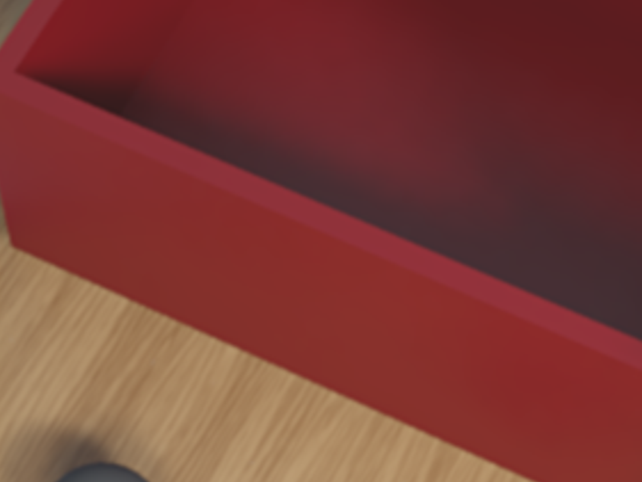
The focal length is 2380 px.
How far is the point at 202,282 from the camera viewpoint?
127.9cm

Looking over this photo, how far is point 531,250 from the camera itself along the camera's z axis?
1358mm

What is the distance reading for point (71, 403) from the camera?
131.1 centimetres

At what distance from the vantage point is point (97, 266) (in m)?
1.33
